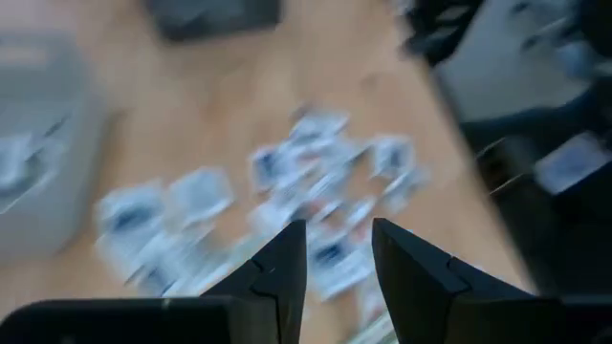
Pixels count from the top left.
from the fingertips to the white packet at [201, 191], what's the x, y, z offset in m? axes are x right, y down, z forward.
-0.114, -0.003, 0.190
